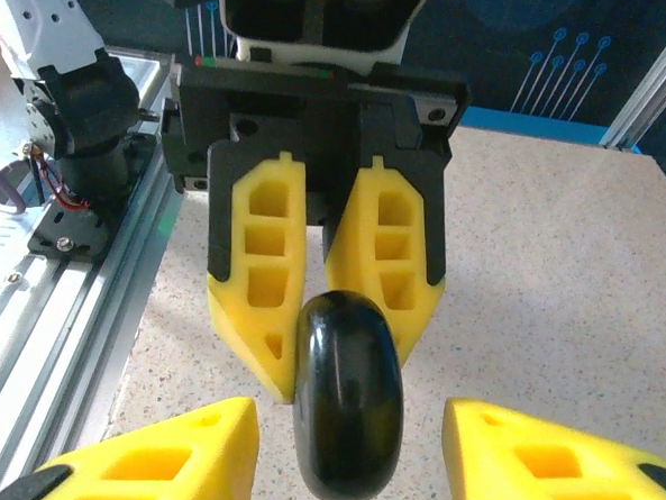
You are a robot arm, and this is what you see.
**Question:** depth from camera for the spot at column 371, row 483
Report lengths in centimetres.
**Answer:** That's 9.0 centimetres.

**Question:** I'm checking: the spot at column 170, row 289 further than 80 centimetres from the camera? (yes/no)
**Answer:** No.

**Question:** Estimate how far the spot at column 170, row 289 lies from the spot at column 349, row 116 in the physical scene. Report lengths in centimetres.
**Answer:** 33.6 centimetres

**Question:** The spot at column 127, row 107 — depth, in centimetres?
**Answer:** That's 40.3 centimetres.

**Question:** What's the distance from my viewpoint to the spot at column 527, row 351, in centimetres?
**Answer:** 43.0 centimetres.

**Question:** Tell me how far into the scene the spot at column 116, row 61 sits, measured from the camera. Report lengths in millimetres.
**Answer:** Estimated at 388 millimetres.

